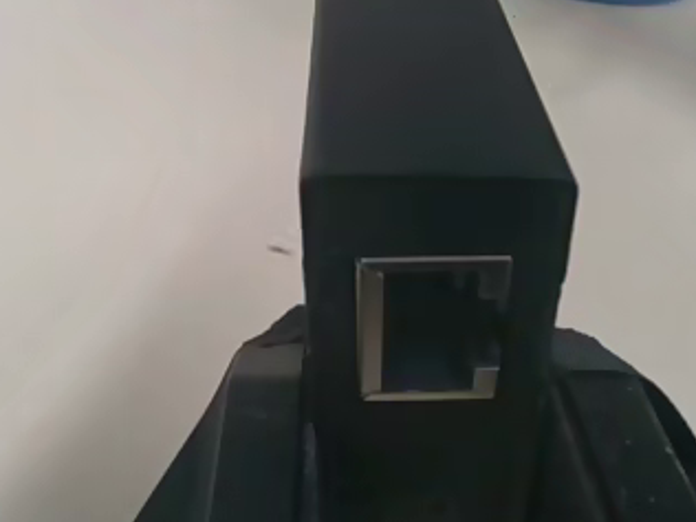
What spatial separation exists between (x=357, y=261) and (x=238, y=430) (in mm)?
17

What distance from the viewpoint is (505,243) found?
0.221 ft

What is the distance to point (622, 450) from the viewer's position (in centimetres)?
6.8

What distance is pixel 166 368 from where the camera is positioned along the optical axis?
17.8cm

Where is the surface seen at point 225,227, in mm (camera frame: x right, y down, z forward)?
(-29, -8, 210)

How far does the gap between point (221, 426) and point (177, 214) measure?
0.463 ft

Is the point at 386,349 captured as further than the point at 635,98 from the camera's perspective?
No

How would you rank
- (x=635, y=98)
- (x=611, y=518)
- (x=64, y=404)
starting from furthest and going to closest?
(x=635, y=98) → (x=64, y=404) → (x=611, y=518)

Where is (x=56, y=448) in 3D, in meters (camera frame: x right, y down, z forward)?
(-0.054, 0.035, 0.159)

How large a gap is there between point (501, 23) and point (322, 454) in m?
0.050

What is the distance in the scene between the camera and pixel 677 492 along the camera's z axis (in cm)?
6.5

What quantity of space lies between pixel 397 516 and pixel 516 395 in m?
0.016

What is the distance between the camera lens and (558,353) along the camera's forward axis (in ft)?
0.264

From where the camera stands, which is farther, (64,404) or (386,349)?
(64,404)

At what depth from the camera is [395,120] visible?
0.243 ft

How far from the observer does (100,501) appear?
0.155m

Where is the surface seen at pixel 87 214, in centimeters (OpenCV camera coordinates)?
(-5.9, -1.1, 19.7)

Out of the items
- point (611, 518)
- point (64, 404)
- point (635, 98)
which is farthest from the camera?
point (635, 98)

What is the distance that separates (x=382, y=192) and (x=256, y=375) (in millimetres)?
22

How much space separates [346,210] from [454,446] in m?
0.023

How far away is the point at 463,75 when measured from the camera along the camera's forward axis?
3.23 inches

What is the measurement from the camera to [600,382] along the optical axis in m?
0.076
